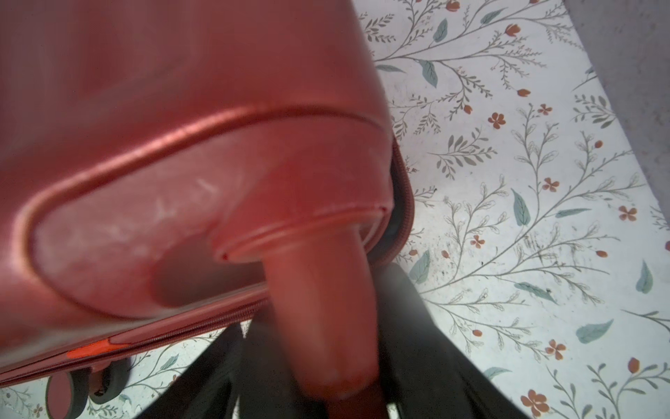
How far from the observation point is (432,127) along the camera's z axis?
0.270 m

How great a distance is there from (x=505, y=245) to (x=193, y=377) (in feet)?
0.881

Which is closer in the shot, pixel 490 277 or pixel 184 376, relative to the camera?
pixel 184 376

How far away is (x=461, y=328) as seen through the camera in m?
0.227

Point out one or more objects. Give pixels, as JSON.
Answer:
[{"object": "wheel stem", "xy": [315, 309]}, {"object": "suitcase", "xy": [163, 109]}]

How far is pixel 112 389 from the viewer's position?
0.280 m

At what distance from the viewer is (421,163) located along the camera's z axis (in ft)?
0.869

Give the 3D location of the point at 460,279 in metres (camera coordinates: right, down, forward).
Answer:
(0.129, 0.069, 0.235)

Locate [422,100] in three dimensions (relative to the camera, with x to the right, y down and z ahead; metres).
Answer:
(0.108, -0.115, 0.278)

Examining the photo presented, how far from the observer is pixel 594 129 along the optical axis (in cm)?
23.5

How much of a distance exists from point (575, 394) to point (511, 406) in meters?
0.240

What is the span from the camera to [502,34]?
0.272 meters

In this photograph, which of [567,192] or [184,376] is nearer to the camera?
[184,376]

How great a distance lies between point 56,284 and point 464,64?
357mm

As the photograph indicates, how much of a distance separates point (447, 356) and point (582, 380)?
0.254m

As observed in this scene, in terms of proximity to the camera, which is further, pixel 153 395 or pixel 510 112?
pixel 153 395

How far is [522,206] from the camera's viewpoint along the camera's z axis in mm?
235

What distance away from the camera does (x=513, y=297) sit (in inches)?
8.79
